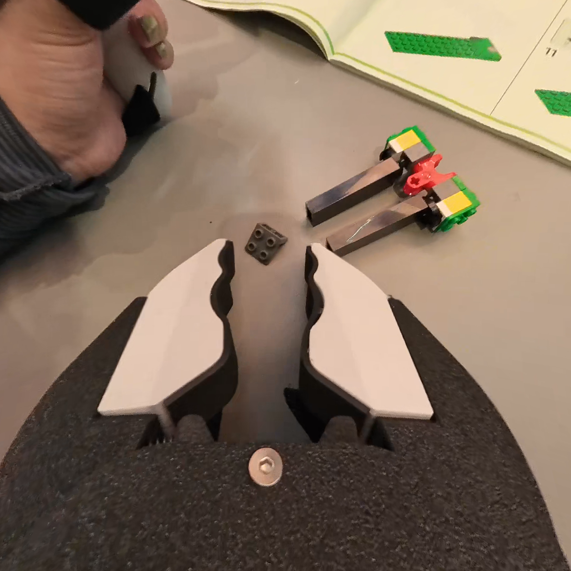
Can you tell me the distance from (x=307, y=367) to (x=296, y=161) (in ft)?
0.436

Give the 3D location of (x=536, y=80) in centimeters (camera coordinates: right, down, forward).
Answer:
(14.3, -11.9, 16.8)

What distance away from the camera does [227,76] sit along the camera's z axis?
0.606ft

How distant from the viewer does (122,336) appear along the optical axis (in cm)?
7.7

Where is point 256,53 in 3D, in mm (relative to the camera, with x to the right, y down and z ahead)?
(-21, -160, 188)

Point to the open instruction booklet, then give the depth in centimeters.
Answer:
[447,14], 18.3 centimeters

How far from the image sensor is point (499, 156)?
16.1 centimetres

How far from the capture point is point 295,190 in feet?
0.534

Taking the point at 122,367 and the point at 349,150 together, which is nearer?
the point at 122,367

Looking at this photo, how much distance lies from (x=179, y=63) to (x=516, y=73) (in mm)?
213

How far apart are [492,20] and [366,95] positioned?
9.4 centimetres

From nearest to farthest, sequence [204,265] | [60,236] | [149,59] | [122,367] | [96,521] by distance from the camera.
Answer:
[96,521], [122,367], [204,265], [149,59], [60,236]

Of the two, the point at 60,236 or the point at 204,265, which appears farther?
the point at 60,236

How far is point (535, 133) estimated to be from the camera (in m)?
0.160

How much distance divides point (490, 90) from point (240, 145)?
149 millimetres

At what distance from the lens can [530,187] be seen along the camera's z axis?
0.156 metres

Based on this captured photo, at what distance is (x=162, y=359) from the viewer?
2.83 inches

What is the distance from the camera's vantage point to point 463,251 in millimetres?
150
